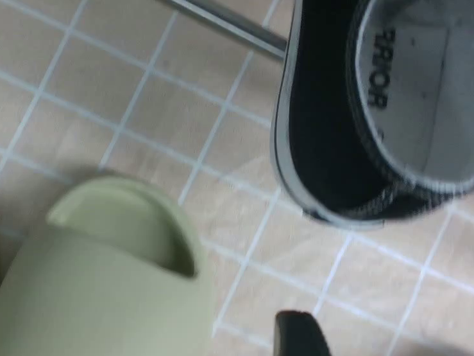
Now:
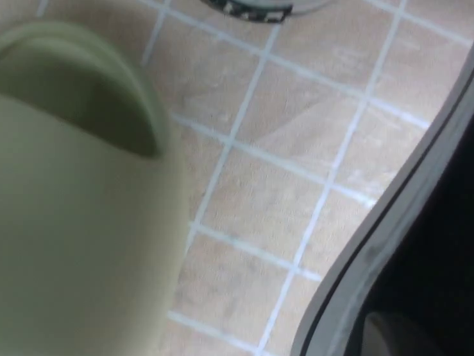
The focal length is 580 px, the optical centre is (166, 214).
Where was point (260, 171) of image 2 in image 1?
[269, 287]
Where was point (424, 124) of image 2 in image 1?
[395, 253]
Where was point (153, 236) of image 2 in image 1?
[193, 343]
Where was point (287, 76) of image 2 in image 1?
[290, 213]
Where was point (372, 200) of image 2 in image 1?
[356, 309]
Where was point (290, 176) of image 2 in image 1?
[292, 291]
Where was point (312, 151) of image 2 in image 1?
[310, 272]
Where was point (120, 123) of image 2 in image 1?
[165, 251]
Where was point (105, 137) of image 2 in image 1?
[153, 261]
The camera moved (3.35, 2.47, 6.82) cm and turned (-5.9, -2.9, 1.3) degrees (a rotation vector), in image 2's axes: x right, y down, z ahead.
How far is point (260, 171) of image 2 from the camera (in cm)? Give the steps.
In image 1: (269, 287)
Lens distortion: small
Corrected for the turn = (269, 287) rotated by (5.9, 2.9, -1.3) degrees = (300, 225)
Disparity in y = 225 − 171 = 54 px
Pixels from centre = 225 − 214 = 11 px
Depth = (focal length × move down − pixels from centre × move ahead) / disparity = (580 × 2.47 − 11 × 6.82) / 54 = (1432.6 − 75.02) / 54 = 1357.58 / 54 = 25.1 cm
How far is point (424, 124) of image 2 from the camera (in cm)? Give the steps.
In image 1: (395, 253)
Lens distortion: small
Corrected for the turn = (395, 253) rotated by (5.9, 2.9, -1.3) degrees = (430, 188)
Disparity in y = 188 − 124 = 64 px
Pixels from centre = 188 − 214 = -26 px
Depth = (focal length × move down − pixels from centre × move ahead) / disparity = (580 × 2.47 − (-26) × 6.82) / 64 = (1432.6 − (-177.32)) / 64 = 1609.92 / 64 = 25.2 cm
